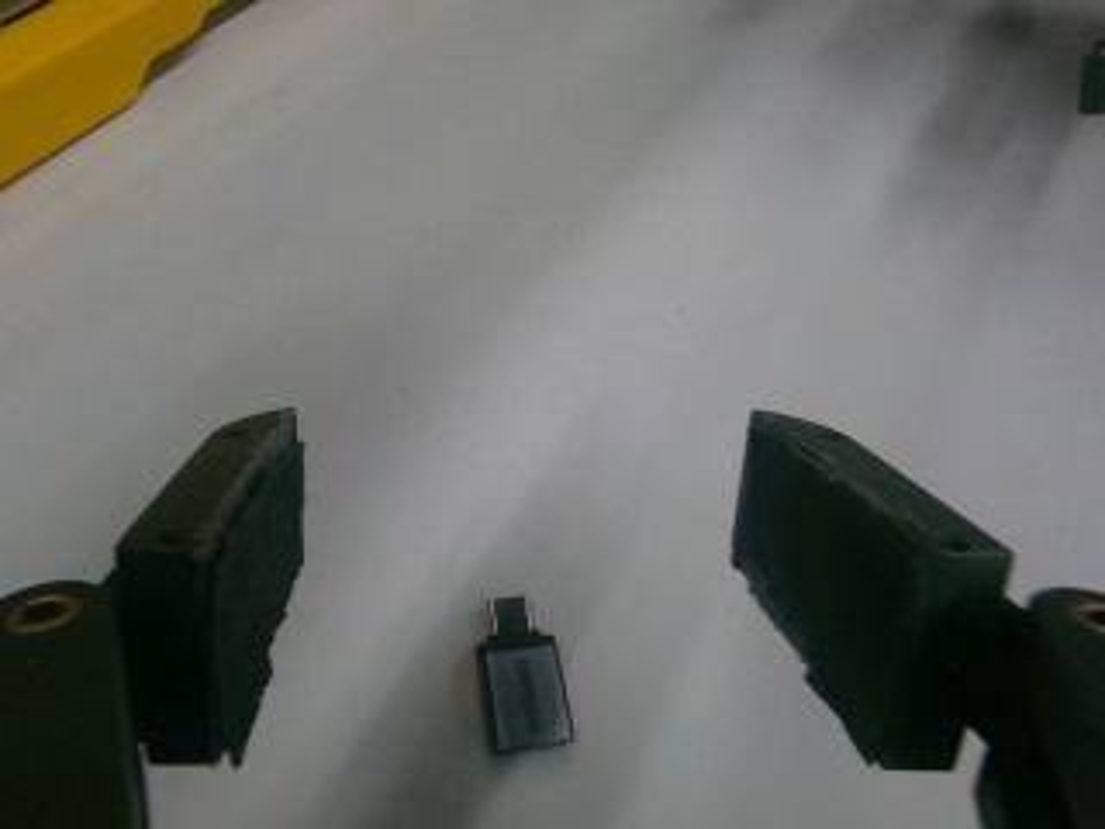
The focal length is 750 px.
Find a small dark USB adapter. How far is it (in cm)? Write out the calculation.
Location: (523, 689)
Opposite edges: (512, 600), (532, 747)
Size in the image = √((532 − 512)² + (747 − 600)²) = 148 px
Physical size ≈ 2.6 cm
Distance from the camera = focal length × physical size / size in the image = 750 × 2.6 / 148 = 13.2 cm
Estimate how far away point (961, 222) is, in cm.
21.9
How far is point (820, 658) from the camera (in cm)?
8.3
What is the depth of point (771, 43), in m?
0.256
